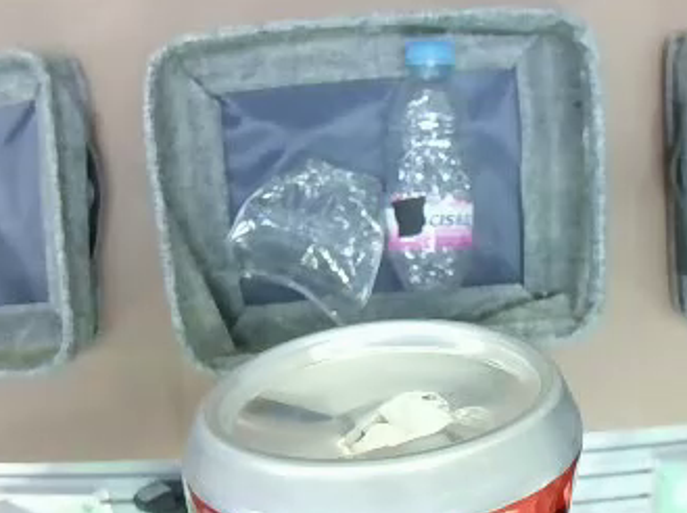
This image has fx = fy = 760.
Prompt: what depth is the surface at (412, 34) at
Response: 499 millimetres

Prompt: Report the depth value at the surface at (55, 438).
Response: 583 millimetres

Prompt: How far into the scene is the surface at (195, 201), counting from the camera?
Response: 529 millimetres

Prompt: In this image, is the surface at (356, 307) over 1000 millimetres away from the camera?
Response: no

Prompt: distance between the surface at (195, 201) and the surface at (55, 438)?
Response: 237 millimetres

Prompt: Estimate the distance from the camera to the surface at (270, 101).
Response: 529 millimetres

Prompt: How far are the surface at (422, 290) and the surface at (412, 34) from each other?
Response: 176 millimetres

